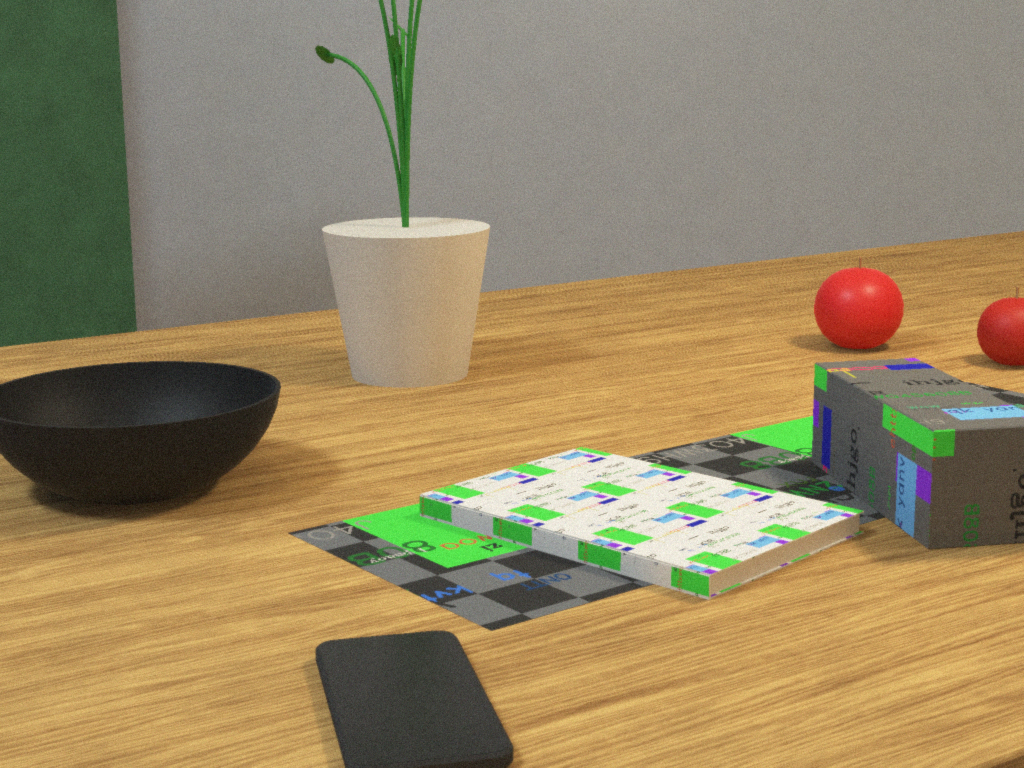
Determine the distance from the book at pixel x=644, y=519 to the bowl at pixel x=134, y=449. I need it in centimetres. 31.3
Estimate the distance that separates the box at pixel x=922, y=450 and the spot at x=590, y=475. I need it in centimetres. 21.8
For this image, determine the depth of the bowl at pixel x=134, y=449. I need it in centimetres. 98.2
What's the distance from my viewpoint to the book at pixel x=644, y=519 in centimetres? 95.2
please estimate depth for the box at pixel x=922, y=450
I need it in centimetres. 93.6
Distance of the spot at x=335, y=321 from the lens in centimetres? 167.7
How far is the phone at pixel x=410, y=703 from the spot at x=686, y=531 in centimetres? 26.7
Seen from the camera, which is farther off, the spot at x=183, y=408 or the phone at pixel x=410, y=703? spot at x=183, y=408
